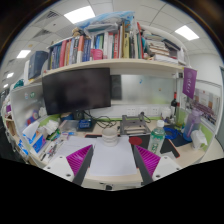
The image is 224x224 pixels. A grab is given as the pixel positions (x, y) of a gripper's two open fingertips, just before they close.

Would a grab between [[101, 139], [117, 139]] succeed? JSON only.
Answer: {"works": true}

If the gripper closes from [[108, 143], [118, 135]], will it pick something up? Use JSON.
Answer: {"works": true}

